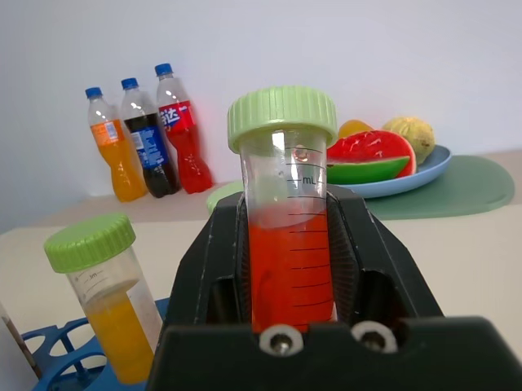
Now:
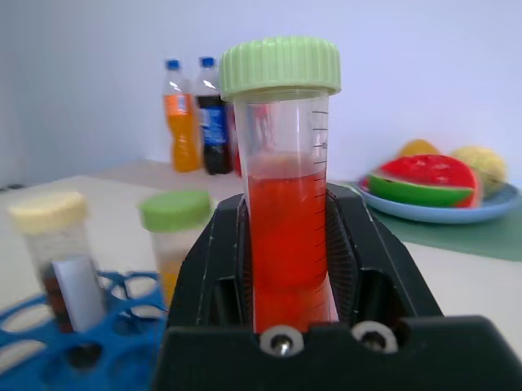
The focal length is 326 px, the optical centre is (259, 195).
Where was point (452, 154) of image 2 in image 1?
[383, 128]
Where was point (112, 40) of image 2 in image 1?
[23, 78]
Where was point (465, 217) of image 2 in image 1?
[407, 184]
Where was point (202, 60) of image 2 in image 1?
[123, 82]
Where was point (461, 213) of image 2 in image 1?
[403, 181]
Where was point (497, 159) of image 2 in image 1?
[423, 124]
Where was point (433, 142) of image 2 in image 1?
[364, 120]
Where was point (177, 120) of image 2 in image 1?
[111, 149]
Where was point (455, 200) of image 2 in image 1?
[396, 170]
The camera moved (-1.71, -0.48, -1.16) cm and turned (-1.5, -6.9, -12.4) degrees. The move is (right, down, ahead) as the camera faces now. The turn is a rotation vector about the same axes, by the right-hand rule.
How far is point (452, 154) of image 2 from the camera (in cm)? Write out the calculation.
Same point in image 1: (383, 128)
Lens distortion: small
Corrected for the turn = (383, 128) rotated by (1.5, 6.9, 12.4) degrees = (444, 149)
Shift in x = 444 - 452 = -8 px, too small to triangulate
Depth by eye ≈ 45.7 cm
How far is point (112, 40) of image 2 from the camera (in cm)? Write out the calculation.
Same point in image 1: (23, 78)
Lens distortion: small
Corrected for the turn = (23, 78) rotated by (1.5, 6.9, 12.4) degrees = (105, 36)
Shift in x = 105 - 112 = -7 px, too small to triangulate
Depth by eye ≈ 82.9 cm
